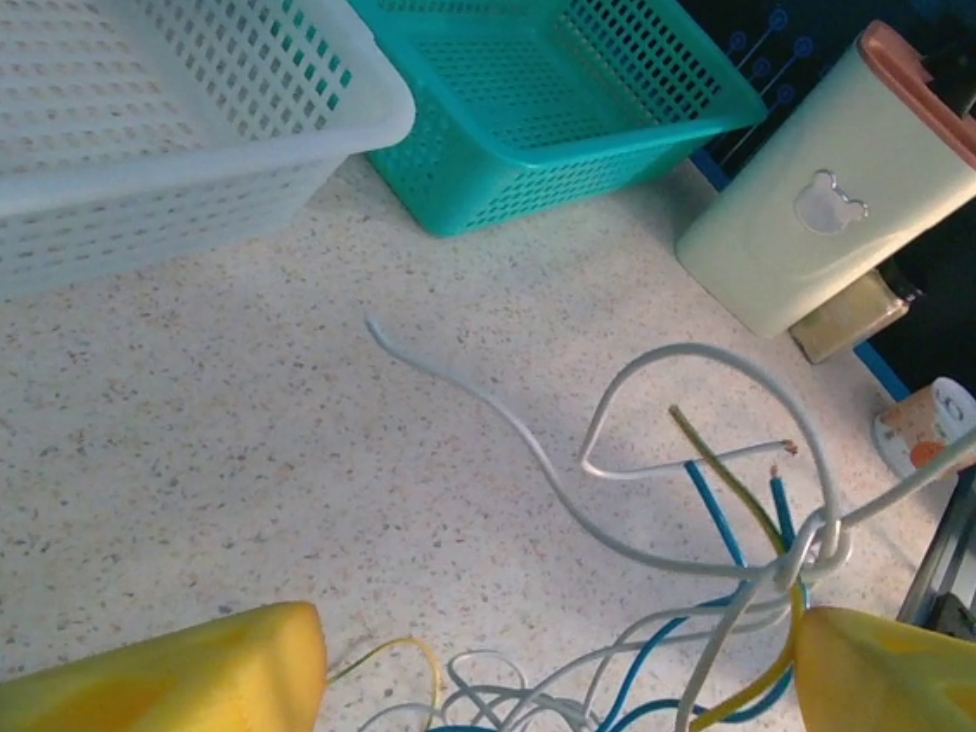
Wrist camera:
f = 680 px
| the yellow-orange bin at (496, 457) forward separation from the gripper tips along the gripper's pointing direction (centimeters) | No yellow-orange bin in this image. |
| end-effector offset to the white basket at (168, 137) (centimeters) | left by 21.2, then up by 3.3, then forward by 31.2 |
